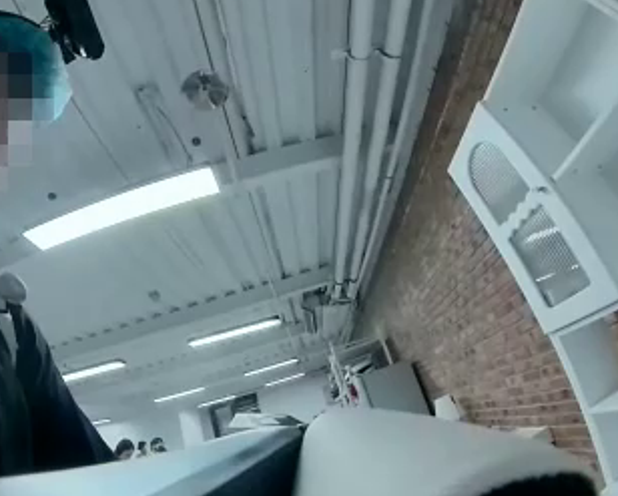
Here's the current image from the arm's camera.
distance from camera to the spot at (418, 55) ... 4.3 ft.
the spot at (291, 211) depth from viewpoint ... 9.0 ft.
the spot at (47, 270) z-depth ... 7.6 ft.
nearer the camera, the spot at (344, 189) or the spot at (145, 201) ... The spot at (145, 201).
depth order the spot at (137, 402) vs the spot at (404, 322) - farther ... The spot at (137, 402).
